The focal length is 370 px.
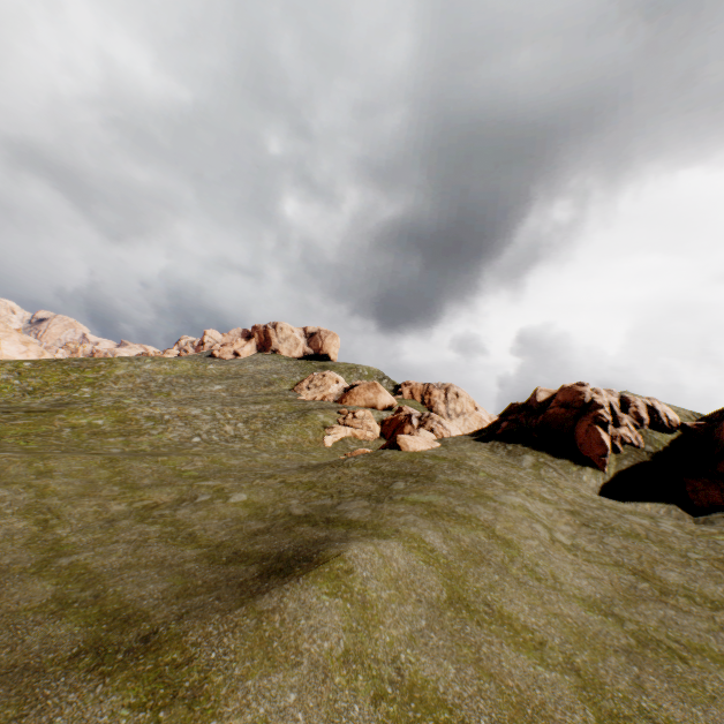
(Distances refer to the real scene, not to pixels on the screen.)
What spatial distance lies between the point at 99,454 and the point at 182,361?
5729cm

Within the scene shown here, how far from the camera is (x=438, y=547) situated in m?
10.3

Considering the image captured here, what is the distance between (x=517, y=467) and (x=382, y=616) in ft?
53.2

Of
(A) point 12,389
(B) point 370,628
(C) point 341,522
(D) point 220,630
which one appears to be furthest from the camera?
(A) point 12,389

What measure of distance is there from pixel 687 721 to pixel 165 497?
17869 mm

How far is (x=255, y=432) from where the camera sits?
3929 cm

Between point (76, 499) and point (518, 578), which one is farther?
point (76, 499)

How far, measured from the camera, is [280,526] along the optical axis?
499 inches

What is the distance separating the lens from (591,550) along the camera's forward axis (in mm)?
12602

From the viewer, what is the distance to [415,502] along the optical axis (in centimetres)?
1413

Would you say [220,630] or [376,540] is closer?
[220,630]

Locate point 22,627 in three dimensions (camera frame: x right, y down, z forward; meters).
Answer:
(-6.54, 5.14, 7.06)

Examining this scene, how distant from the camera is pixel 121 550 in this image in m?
11.2

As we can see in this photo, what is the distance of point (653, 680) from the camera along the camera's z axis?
7.03m

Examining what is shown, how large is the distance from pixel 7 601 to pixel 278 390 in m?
62.2

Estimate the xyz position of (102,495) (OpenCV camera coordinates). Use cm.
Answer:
(-1160, 601, 1643)

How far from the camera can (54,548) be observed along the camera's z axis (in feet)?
37.7

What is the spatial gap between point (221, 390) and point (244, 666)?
63.7m

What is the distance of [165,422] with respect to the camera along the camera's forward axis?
38143 mm

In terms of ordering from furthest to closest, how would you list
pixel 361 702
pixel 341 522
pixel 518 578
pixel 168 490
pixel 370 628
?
pixel 168 490
pixel 341 522
pixel 518 578
pixel 370 628
pixel 361 702

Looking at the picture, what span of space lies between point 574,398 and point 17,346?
280ft

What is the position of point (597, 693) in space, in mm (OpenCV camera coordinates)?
(4229, 5972, 6574)

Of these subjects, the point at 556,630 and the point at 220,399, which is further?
the point at 220,399
